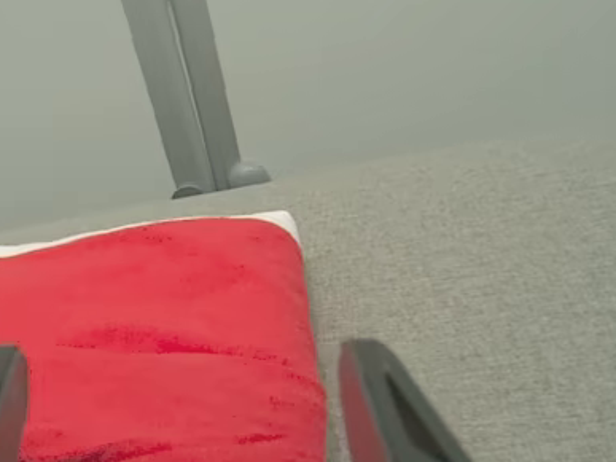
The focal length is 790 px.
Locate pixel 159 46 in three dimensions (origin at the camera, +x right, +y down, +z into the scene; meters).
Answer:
(-0.134, -0.165, 0.715)

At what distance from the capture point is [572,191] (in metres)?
0.371

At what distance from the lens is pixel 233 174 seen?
781 millimetres

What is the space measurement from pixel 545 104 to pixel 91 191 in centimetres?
42.6

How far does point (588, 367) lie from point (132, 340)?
0.144 m

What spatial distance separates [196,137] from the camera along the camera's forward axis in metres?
0.759

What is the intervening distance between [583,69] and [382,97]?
0.168 meters

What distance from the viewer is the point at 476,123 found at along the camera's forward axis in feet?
2.517

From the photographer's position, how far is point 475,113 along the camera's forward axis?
2.506 ft

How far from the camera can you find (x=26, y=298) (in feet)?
0.865

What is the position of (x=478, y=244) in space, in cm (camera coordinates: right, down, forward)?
(6.7, 0.7, 34.0)

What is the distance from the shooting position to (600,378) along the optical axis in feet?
0.856

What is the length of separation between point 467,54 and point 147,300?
0.538 metres

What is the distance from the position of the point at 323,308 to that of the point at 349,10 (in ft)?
1.502

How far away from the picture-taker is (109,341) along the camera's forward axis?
243mm

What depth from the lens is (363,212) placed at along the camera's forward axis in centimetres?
38.6

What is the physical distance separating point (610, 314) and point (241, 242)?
5.02 inches

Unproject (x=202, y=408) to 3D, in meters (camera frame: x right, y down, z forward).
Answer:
(-0.027, 0.047, 0.202)
